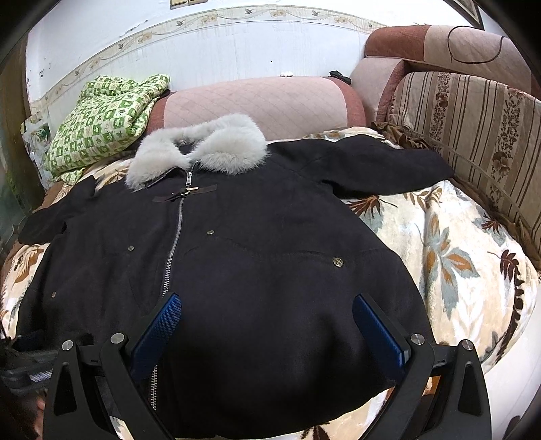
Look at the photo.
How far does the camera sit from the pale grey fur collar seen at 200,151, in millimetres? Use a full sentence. The camera is separated from the pale grey fur collar seen at 200,151 by 406 mm.
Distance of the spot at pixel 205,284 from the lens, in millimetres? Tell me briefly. The spot at pixel 205,284 sits 174 mm from the camera.
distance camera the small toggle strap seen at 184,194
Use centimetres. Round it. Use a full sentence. The small toggle strap seen at 184,194 lies at roughly 35 cm from the camera.
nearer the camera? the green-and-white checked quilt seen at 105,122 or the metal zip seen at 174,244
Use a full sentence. Measured from the camera, the closer of the green-and-white checked quilt seen at 105,122 and the metal zip seen at 174,244 is the metal zip.
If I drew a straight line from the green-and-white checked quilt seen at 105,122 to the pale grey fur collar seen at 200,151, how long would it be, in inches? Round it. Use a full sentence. The estimated distance from the pale grey fur collar seen at 200,151 to the green-and-white checked quilt seen at 105,122 is 15 in.
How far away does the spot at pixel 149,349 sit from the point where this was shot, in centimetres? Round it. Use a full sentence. Relative to the camera, the spot at pixel 149,349 sits at a depth of 7 cm.
